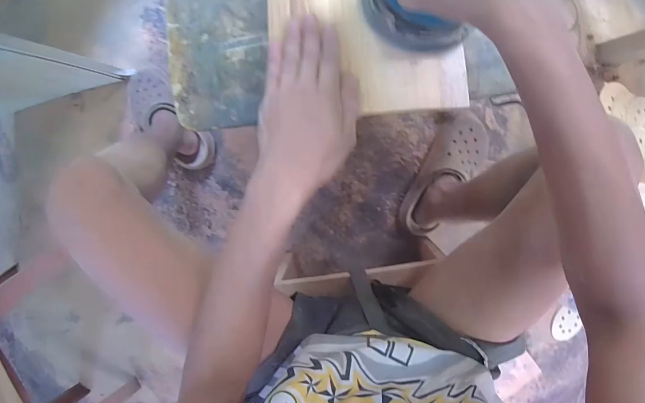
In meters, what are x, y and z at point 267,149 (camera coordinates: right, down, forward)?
(-0.049, -0.045, 0.307)

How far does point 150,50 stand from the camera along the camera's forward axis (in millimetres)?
692

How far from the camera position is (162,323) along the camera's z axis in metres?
0.309

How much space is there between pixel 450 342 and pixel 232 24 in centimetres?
45.7

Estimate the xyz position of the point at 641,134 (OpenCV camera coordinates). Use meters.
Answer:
(0.664, -0.158, 0.510)

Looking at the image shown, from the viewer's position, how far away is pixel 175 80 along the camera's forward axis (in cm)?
36.7

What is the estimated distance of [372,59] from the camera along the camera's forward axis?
325 millimetres

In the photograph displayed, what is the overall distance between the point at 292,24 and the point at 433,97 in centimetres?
15.9

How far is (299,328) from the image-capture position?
43.5 centimetres

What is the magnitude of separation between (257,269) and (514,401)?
2.965 feet

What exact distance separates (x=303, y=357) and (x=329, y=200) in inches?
17.21

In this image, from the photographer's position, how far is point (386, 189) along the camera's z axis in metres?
0.721

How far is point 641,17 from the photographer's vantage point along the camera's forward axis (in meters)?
0.599

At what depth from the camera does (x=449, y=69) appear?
1.052 feet

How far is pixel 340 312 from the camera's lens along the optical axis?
47.0 centimetres

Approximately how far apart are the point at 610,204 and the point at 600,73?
755 mm

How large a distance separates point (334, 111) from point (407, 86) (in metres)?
0.082

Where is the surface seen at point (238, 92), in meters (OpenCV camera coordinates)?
(-0.095, -0.119, 0.368)
